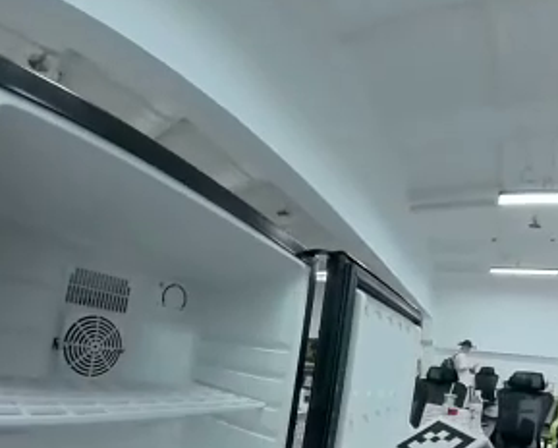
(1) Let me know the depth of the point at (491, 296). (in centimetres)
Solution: Estimated at 492.4 centimetres.
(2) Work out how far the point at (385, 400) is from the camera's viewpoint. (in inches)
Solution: Somewhere near 17.5 inches.
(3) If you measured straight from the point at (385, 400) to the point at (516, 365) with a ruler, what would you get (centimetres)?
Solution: Somewhere around 598.4 centimetres.
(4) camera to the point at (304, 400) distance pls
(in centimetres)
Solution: Roughly 33.3 centimetres from the viewpoint.
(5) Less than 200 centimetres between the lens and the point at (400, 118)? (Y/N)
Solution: N.
